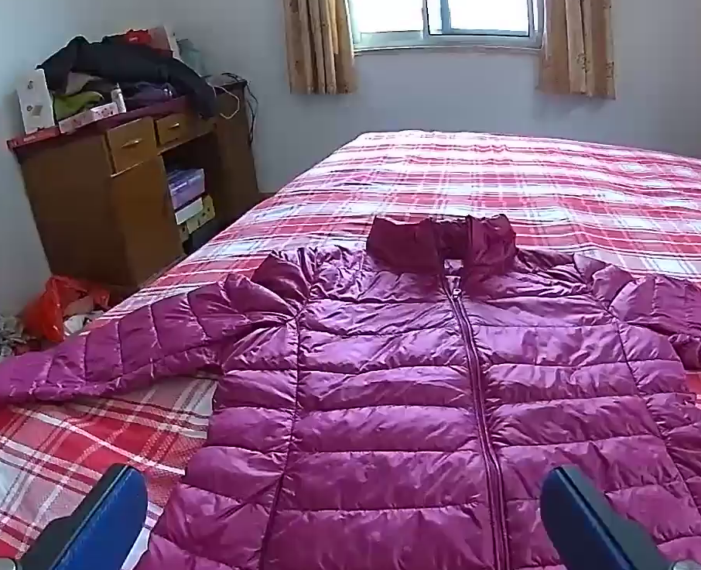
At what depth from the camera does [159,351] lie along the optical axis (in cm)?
46.5

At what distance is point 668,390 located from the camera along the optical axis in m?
0.343

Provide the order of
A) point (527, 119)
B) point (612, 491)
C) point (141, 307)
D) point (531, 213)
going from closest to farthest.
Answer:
point (612, 491) → point (141, 307) → point (531, 213) → point (527, 119)

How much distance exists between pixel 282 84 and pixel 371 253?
216.0 centimetres

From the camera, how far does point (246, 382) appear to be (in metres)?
0.415

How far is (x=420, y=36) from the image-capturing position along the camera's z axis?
2.239 m

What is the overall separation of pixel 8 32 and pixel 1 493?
83.13 inches

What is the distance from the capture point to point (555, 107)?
214.5 centimetres

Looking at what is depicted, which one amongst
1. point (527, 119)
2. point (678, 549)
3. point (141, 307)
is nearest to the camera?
point (678, 549)

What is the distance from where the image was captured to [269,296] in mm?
531

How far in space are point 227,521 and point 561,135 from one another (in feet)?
7.942

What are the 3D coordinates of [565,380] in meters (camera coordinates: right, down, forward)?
(0.187, 0.080, 0.381)

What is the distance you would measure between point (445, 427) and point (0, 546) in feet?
1.251

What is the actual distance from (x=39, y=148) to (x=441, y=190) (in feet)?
5.516

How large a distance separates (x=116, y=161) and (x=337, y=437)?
1.671 m

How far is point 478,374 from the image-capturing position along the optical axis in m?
0.410

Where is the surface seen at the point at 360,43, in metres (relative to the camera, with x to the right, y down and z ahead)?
(0.061, -1.288, 2.326)

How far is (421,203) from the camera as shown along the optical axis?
878mm

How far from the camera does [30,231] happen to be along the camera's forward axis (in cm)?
181.8

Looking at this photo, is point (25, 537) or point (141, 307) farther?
point (141, 307)

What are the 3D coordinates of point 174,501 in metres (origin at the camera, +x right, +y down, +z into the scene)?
(-0.126, 0.152, 0.299)

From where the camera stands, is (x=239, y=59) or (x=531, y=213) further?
(x=239, y=59)

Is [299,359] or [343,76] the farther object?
[343,76]
